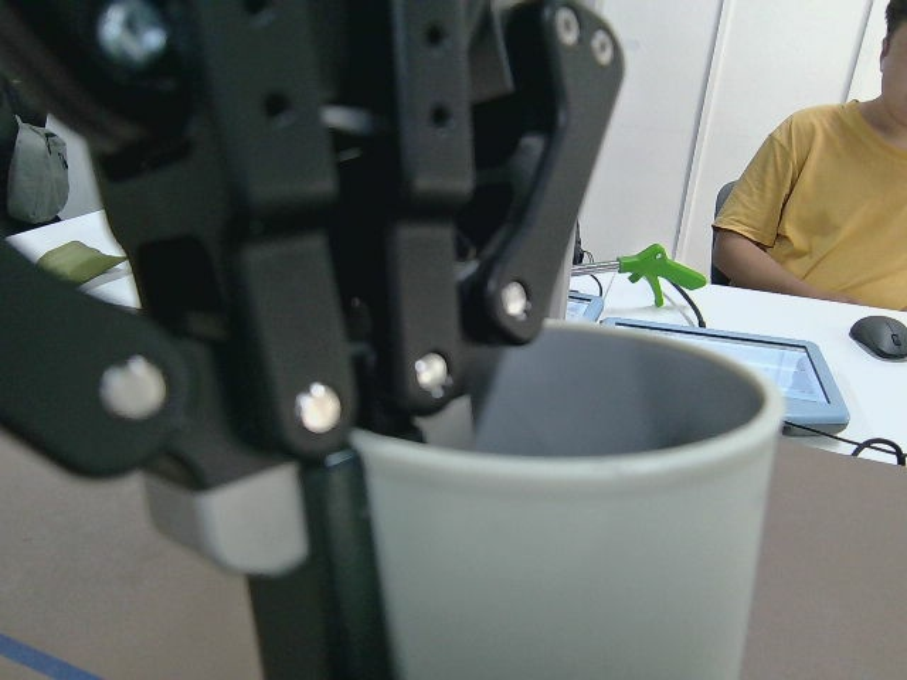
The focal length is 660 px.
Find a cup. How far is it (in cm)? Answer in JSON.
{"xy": [581, 546], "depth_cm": 9.2}
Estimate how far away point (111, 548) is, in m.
0.438
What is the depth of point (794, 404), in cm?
78.0
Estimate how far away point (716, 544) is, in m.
0.101
